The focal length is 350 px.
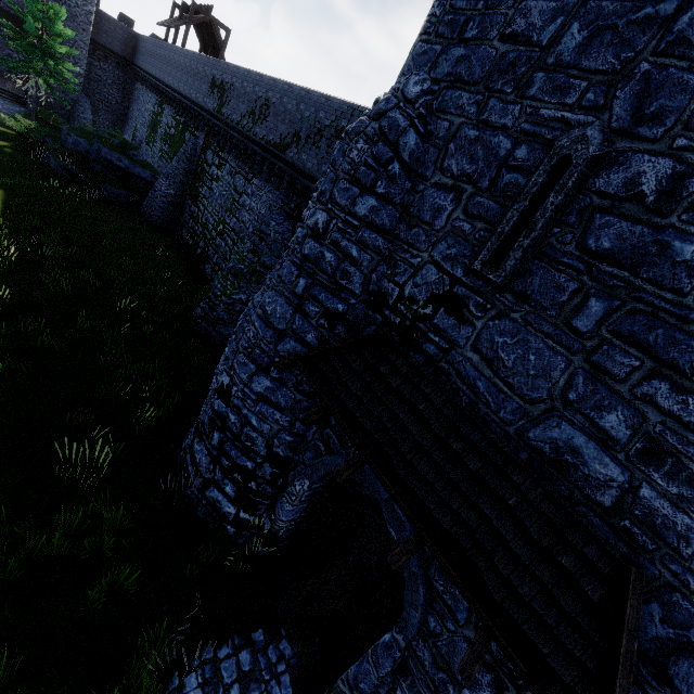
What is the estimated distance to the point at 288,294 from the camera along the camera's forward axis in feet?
23.3

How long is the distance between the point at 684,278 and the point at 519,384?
1970mm

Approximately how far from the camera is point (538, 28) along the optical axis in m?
4.77

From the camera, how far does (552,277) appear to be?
4410mm

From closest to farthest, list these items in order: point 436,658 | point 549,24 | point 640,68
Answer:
point 640,68
point 549,24
point 436,658

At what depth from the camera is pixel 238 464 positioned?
25.9ft

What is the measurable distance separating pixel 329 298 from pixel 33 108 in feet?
117

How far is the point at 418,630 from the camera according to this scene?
5.30 meters

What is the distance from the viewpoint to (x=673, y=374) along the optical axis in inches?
140

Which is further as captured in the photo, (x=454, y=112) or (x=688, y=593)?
(x=454, y=112)

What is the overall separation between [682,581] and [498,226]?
14.5 ft

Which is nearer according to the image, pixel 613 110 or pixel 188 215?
pixel 613 110

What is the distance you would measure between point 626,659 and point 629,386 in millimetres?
2571

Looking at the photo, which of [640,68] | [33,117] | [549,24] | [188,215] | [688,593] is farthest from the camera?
[33,117]

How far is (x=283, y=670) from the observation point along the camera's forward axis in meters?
6.70

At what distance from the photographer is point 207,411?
27.9 feet

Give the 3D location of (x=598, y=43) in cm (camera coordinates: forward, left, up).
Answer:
(425, -307, 371)

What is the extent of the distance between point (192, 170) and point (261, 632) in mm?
24406

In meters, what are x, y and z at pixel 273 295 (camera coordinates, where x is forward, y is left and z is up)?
(7.35, 1.55, 1.09)

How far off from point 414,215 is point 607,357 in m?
3.62

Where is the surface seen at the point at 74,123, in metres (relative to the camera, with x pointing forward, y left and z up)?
(33.66, 26.45, 21.72)

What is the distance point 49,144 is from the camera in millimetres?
22719

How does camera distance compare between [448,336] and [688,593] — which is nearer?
[688,593]
